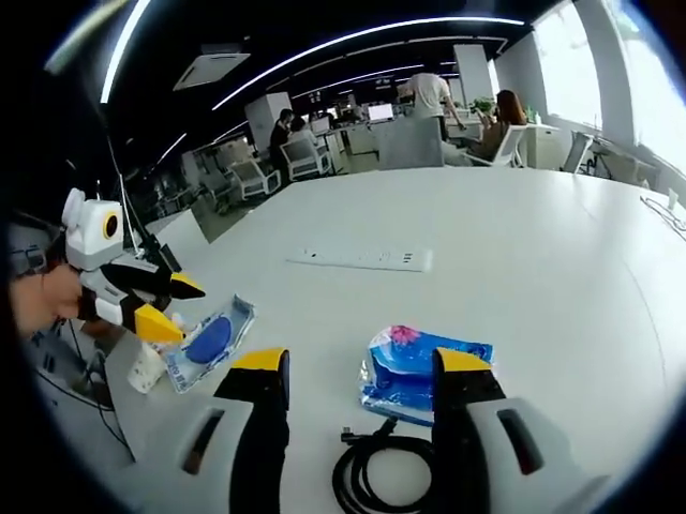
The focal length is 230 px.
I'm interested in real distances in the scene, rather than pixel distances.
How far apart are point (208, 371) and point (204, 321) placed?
0.130 metres

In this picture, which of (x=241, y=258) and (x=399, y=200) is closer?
(x=241, y=258)

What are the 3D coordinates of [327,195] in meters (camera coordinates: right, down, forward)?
(-0.098, -0.197, 0.799)

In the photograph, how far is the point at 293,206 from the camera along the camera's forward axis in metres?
0.797

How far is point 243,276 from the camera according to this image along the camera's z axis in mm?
474

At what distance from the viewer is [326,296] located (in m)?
0.363

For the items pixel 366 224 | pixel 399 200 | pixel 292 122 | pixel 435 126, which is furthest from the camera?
pixel 292 122

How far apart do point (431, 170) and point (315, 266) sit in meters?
0.599

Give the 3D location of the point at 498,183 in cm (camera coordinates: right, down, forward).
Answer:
(44.7, -20.5, 57.4)

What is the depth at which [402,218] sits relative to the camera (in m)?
0.518

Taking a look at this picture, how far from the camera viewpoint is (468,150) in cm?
161.8

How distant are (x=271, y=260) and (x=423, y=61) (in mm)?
6078

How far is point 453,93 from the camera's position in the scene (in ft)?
13.899

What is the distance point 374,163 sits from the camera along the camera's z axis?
4.281 m

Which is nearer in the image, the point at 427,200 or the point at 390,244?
the point at 390,244

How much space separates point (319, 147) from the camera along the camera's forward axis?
9.835ft

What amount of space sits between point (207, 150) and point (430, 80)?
5585mm

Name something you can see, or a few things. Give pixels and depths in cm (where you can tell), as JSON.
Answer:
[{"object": "blue tissue pack", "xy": [423, 373], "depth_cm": 19.3}, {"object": "black cable", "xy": [388, 482]}]
